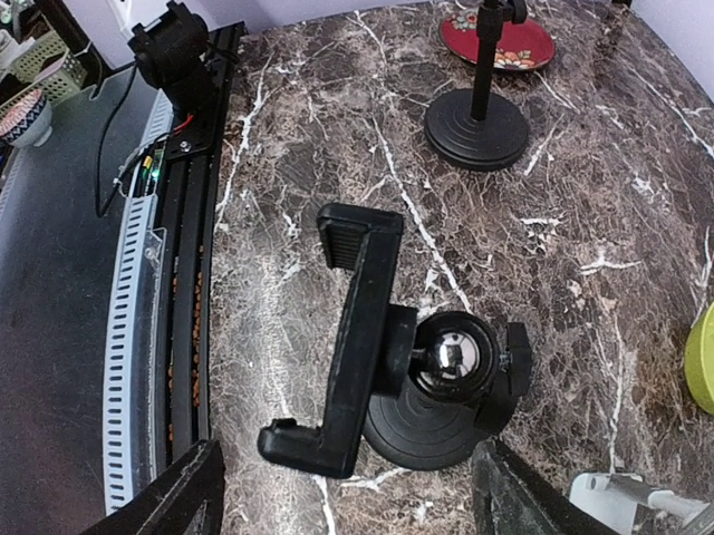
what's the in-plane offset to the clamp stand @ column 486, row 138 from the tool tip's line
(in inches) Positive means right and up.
5.4, 2.1

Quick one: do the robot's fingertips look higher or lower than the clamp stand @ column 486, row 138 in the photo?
lower

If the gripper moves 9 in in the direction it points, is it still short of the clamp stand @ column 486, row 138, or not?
yes

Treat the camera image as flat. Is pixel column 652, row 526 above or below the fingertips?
below

